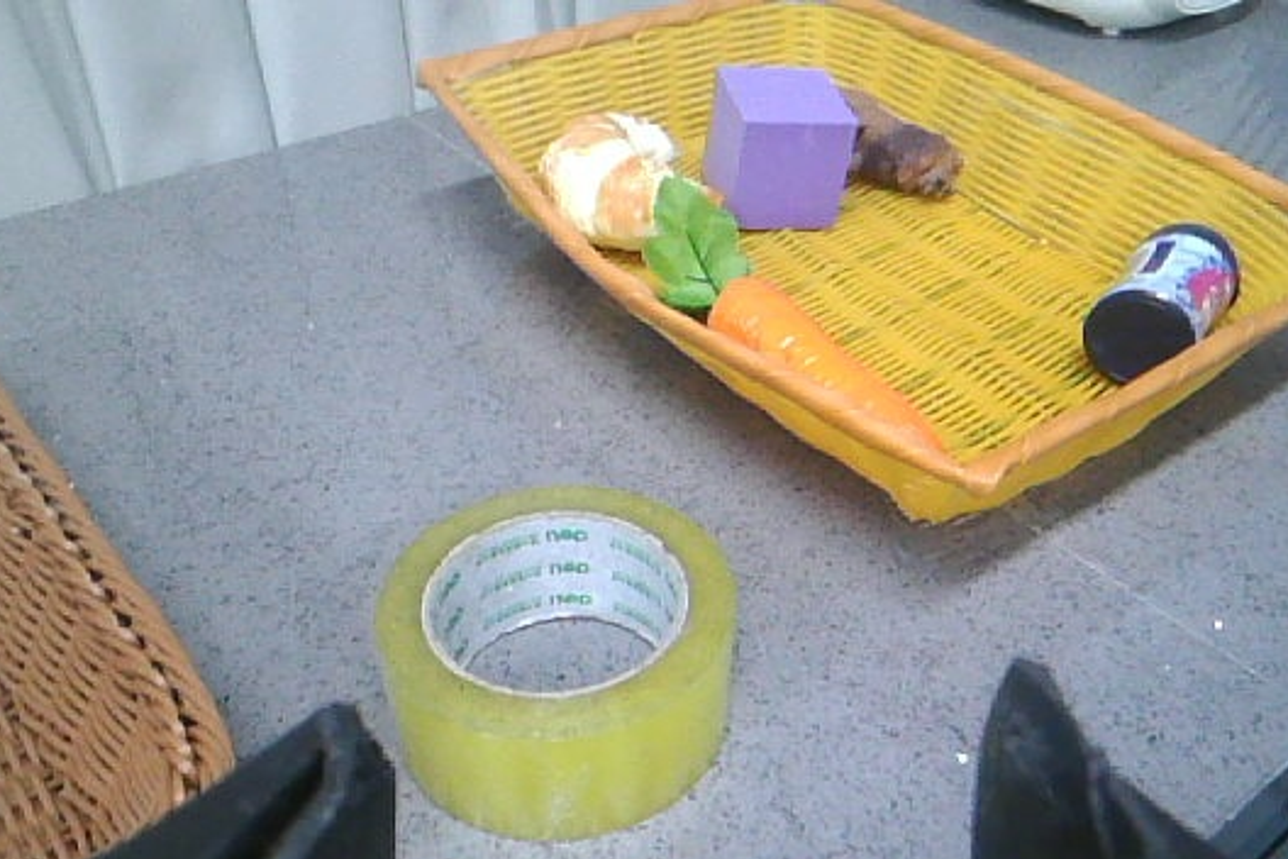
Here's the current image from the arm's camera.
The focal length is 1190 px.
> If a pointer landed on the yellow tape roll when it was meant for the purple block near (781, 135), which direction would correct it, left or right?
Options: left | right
right
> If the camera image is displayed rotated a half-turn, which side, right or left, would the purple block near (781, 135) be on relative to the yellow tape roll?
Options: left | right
left
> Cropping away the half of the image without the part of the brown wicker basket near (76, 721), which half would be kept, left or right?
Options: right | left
left
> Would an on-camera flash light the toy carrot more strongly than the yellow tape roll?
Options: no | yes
no
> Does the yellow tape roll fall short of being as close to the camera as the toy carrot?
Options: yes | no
no
